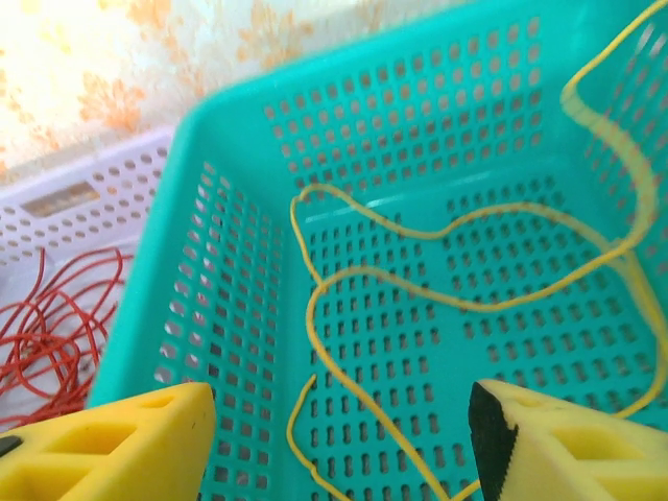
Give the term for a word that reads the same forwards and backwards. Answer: A palindrome
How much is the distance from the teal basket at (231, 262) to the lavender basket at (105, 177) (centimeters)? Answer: 16.6 cm.
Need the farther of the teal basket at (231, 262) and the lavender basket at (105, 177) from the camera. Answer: The lavender basket.
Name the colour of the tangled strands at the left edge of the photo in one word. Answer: Red
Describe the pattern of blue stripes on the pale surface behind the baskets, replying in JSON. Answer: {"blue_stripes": false, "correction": "The pale surface has an orange floral pattern, not blue stripes."}
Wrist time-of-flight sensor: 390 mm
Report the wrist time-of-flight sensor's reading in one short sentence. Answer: The wrist time-of-flight sensor reads 390 mm.
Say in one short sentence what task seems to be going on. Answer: The gripper seems to be sorting cords or strings into baskets by colour.
